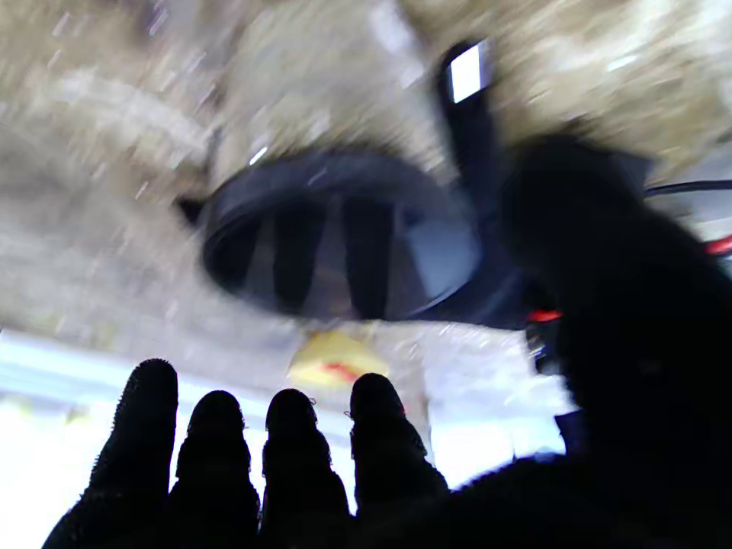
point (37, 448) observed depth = 46 cm
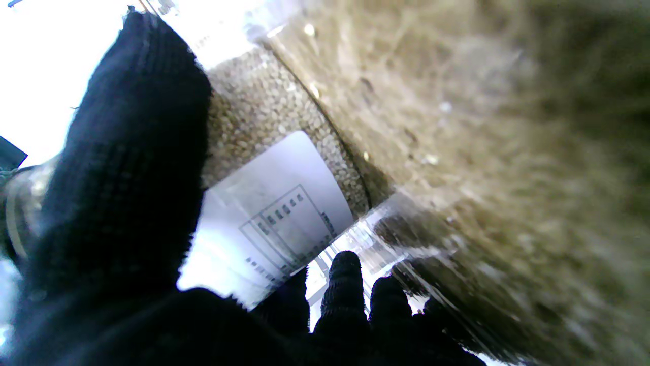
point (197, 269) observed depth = 8 cm
